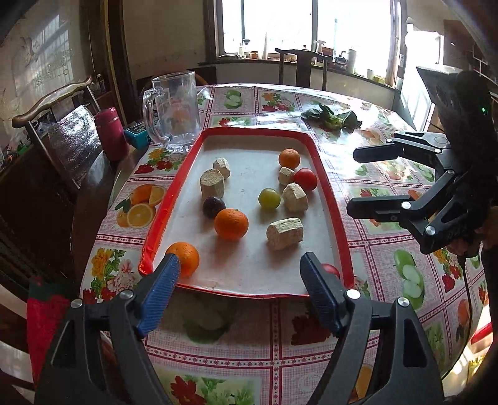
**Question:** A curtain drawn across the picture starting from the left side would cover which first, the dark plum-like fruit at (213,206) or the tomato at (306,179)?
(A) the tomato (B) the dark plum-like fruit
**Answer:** B

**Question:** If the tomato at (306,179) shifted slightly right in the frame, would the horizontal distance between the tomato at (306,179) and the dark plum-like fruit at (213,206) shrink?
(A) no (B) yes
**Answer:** A

